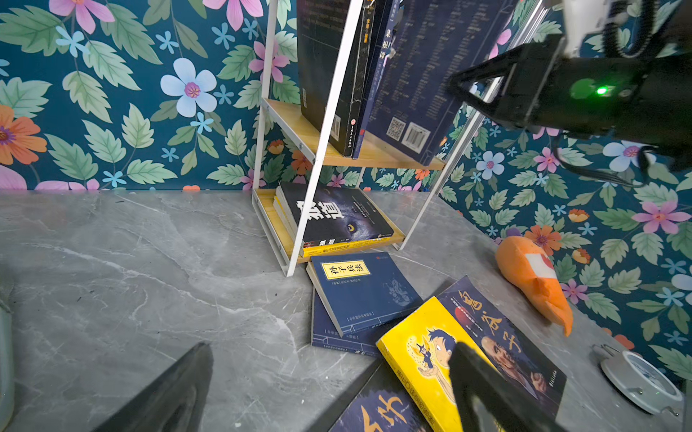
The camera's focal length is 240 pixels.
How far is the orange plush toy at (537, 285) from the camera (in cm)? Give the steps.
Physical size ≈ 8.0 cm
Opposite edges: (527, 296), (553, 269)
Apparent size = √((553 - 527)² + (296 - 269)²) = 37 px
Distance = focal length · physical size / apparent size = 240 · 8.0 / 37 = 51.9 cm
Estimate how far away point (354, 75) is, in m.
0.253
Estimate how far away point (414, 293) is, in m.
0.442
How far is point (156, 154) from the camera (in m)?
0.462
